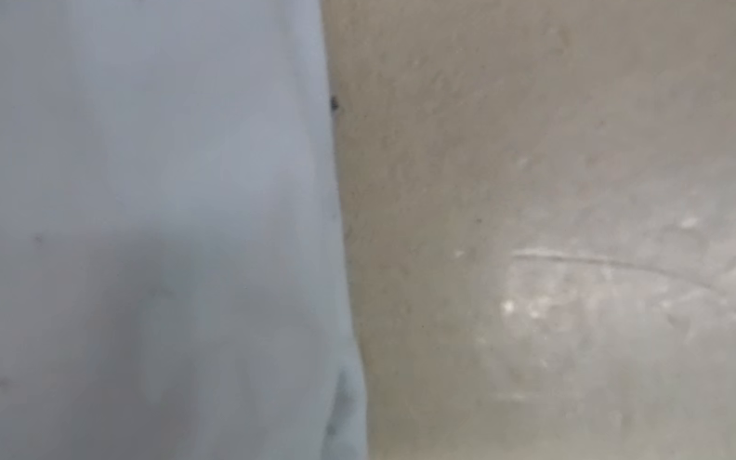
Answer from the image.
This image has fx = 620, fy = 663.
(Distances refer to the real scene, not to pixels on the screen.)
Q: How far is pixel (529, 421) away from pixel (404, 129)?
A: Approximately 0.054 metres
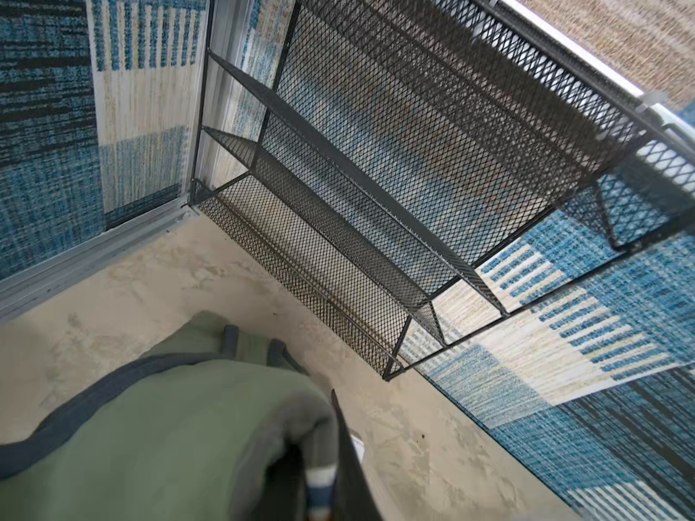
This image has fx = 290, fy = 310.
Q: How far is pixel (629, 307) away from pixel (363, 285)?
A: Approximately 0.299 metres
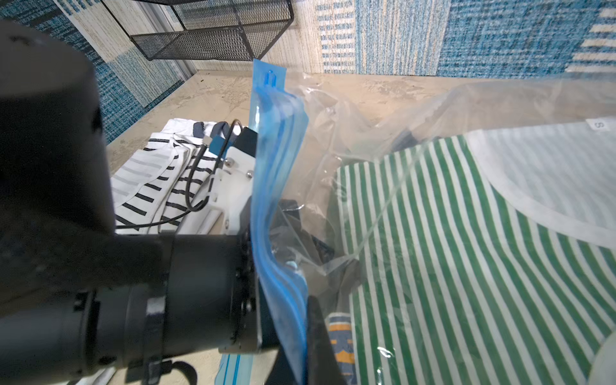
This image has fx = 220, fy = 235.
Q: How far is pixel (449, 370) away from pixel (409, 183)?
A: Approximately 0.131 metres
